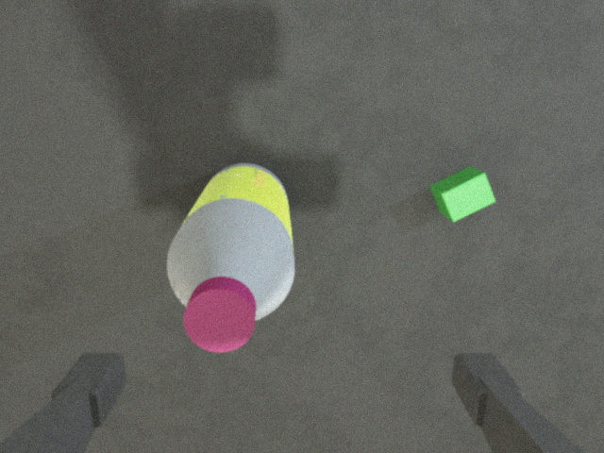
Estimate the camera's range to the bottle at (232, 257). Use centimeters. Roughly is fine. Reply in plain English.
22 cm, roughly.

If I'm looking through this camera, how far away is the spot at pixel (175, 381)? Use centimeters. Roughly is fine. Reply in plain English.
The spot at pixel (175, 381) sits about 43 cm away.

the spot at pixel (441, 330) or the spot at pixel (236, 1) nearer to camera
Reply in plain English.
Going with the spot at pixel (236, 1).

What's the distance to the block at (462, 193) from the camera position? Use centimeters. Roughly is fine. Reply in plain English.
Roughly 36 cm from the viewpoint.

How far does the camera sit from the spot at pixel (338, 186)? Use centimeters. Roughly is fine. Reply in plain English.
Approximately 38 cm.

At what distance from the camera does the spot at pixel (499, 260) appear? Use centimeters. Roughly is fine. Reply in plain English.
41 cm or so.

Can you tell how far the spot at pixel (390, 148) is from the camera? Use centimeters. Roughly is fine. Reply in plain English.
Roughly 37 cm from the viewpoint.

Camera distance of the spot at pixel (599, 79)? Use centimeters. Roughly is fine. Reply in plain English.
It's about 37 cm away.

